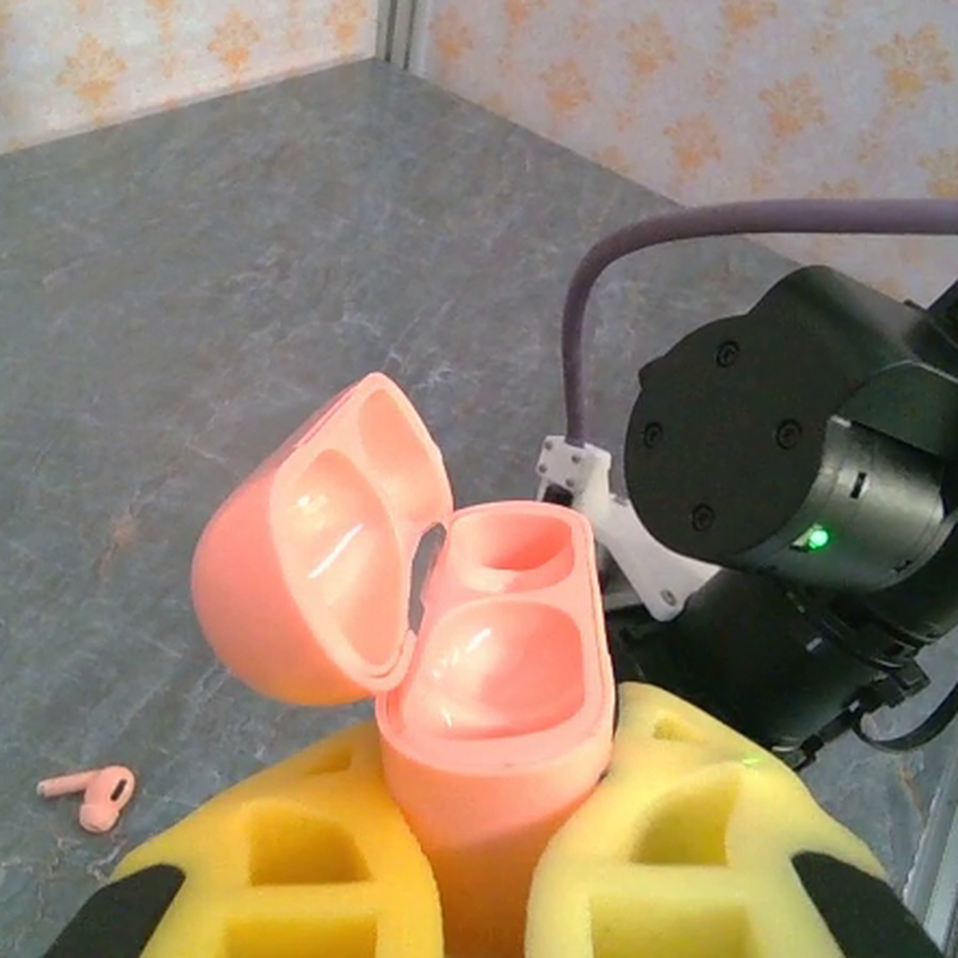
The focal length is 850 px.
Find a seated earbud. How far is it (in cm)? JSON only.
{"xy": [108, 786], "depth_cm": 30.0}
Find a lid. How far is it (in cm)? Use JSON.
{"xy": [285, 639], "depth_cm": 6.6}
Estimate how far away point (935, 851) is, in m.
0.354
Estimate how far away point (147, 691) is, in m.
0.340
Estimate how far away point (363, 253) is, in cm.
60.0
